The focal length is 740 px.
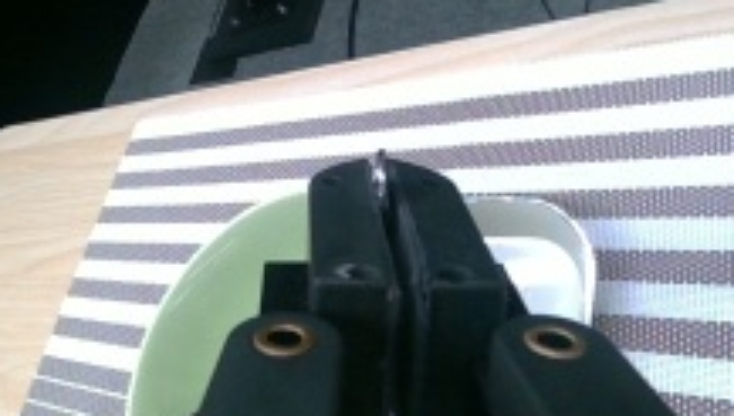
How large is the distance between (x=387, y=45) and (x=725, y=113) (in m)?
1.10

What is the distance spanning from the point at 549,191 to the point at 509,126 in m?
0.04

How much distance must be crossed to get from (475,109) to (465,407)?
0.24 m

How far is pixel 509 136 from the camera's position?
0.30 metres

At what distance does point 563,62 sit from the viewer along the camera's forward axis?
0.976 ft

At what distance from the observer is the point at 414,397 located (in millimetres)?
81

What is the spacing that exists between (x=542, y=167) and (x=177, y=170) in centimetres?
21.0

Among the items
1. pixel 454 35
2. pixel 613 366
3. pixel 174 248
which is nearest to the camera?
pixel 613 366

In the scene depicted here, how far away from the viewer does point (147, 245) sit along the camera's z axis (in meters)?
0.39

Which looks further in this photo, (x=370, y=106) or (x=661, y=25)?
(x=370, y=106)

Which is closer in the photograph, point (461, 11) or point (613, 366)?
point (613, 366)

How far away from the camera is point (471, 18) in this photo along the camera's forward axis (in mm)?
1236

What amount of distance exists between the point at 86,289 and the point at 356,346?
1.176ft

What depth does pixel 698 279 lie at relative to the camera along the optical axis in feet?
0.78

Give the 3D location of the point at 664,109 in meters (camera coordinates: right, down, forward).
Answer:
(0.104, -0.035, 0.266)

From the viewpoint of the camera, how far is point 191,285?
0.850 feet

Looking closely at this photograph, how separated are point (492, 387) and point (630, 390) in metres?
0.01

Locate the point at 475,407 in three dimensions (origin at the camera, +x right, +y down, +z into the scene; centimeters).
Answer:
(1.1, 2.1, 7.9)

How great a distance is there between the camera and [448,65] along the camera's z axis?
1.082ft

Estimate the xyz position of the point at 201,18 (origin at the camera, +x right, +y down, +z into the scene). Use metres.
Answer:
(-0.376, -0.429, 1.619)

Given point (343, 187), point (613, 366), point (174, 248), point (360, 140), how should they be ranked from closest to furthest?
1. point (613, 366)
2. point (343, 187)
3. point (360, 140)
4. point (174, 248)

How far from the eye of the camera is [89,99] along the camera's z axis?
1368mm

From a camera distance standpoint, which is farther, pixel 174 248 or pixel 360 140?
pixel 174 248
